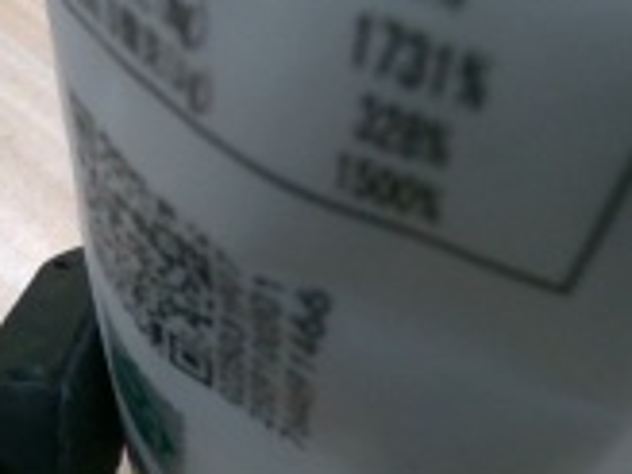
Q1. Judging by depth only, is the spot at pixel 129,356 nearer to the viewer than the spot at pixel 67,163? True or false?
A1. true

Q2. Tell me the depth offset from the spot at pixel 136,190 to the spot at pixel 1,248.
A2. Estimated 10.4cm.

Q3. In the actual world, the spot at pixel 452,387 is how far from the spot at pixel 9,298?
A3. My estimate is 12.0cm.

Q4. From the camera's point of view, which is nearer: the spot at pixel 9,298 or the spot at pixel 441,452?
A4. Closer: the spot at pixel 441,452

Q5. Please report the distance between the lens and the spot at pixel 452,387.
A5. It's about 5.4cm away.

Q6. how far the spot at pixel 67,163 from the spot at pixel 129,356
A6. Around 11.5cm, point to point.

Q7. Report the point-to-point distance between the spot at pixel 136,190 and the spot at pixel 441,452.
A7. I get 2.7cm.

